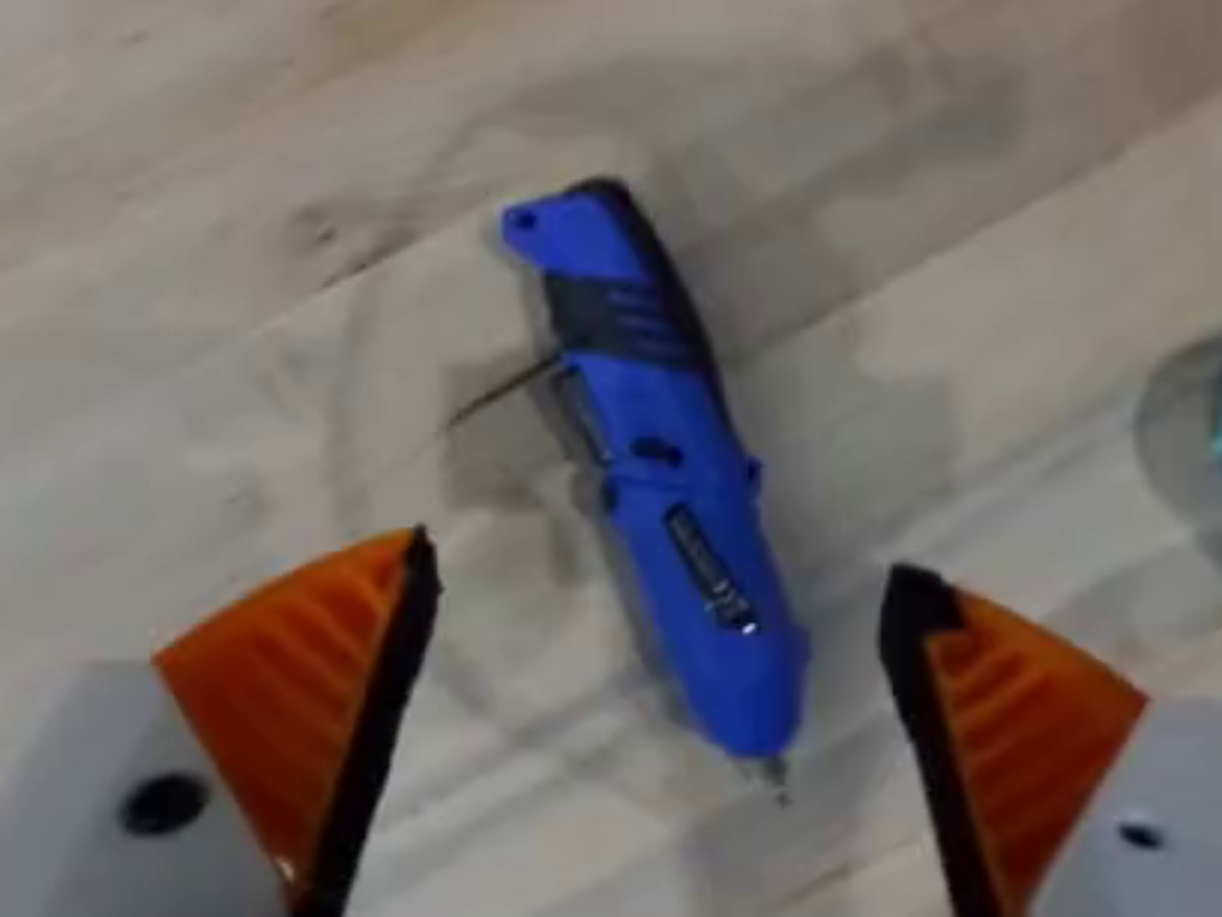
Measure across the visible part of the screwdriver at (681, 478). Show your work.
True span ~ 5.1 cm
Opposite edges: (604, 509), (746, 453)
Span in pixels = sqrt((746 - 604)**2 + (509 - 453)**2) = 153 px
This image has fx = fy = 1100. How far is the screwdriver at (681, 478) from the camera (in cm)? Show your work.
Distance from the camera = focal length * true span / span in pixels = 1100 * 5.1 / 153 = 36.7 cm
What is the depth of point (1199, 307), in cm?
41.4
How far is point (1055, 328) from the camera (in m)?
0.408
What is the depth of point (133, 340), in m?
0.368
